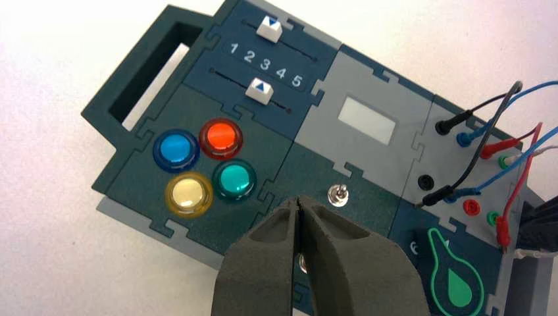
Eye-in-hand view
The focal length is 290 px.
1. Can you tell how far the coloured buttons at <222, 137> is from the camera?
21.0 cm, roughly.
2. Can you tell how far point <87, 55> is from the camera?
29.9 cm, roughly.
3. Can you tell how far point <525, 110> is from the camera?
38.4 cm, roughly.
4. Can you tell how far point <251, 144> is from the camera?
22.2 cm, roughly.
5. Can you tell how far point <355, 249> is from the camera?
8.0 cm, roughly.
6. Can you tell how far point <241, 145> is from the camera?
22.0 cm, roughly.
